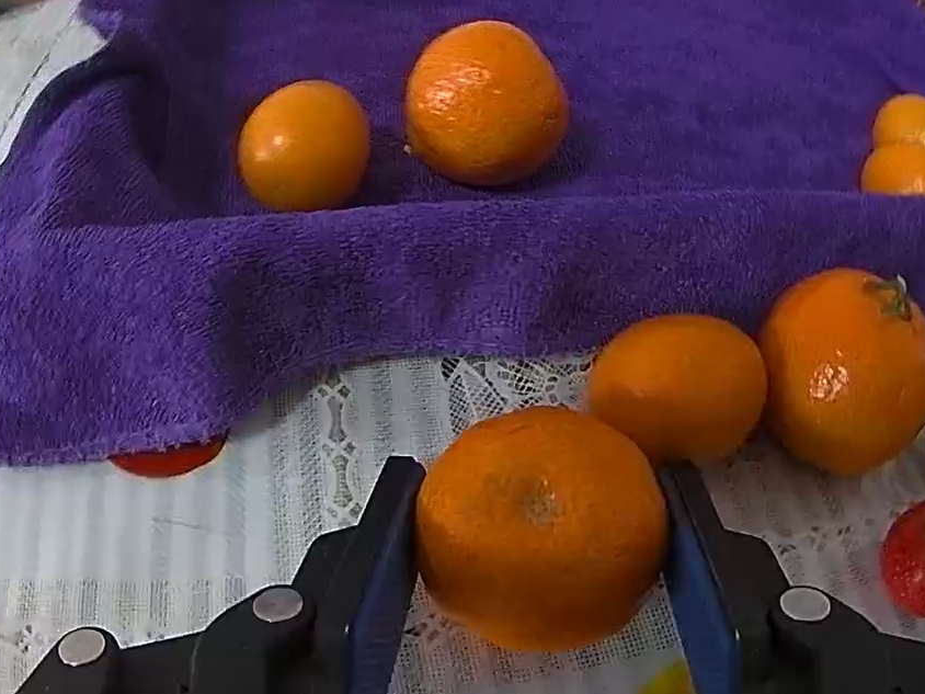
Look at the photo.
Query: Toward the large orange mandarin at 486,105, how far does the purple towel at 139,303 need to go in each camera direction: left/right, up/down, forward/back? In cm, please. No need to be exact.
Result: Right: 6 cm, then up: 5 cm, then forward: 5 cm
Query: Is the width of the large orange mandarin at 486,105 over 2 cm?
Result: Yes
